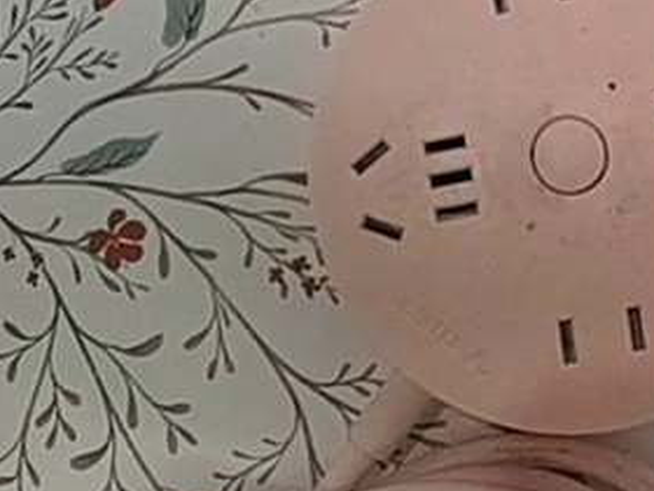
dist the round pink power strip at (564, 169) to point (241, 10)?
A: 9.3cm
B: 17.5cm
A
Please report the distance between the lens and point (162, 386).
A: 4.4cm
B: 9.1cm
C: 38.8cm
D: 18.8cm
D
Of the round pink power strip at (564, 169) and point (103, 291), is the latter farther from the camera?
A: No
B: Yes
B
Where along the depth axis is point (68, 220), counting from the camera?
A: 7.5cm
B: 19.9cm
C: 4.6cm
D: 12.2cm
B
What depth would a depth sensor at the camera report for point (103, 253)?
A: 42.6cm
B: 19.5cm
B
